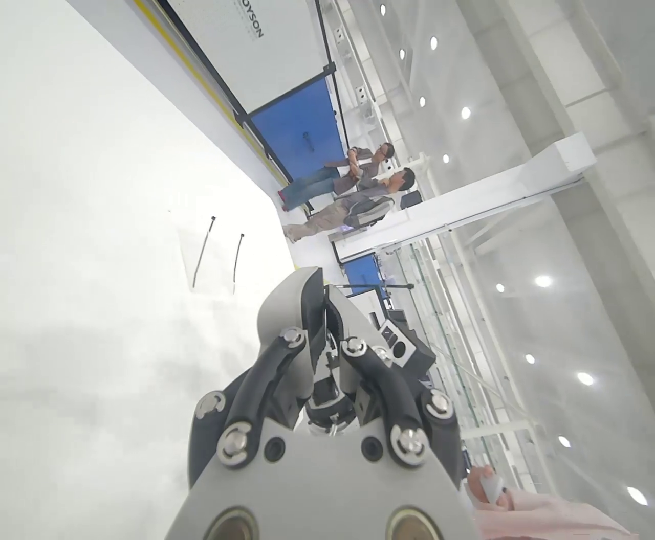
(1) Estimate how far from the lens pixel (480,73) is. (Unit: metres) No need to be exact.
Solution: approx. 2.8 meters
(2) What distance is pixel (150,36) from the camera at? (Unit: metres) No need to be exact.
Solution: approx. 1.4 meters
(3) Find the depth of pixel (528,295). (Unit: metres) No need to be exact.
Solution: approx. 3.1 meters
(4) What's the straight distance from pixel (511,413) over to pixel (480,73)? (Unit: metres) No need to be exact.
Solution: approx. 4.9 meters
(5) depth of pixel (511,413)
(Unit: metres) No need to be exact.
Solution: approx. 3.6 meters
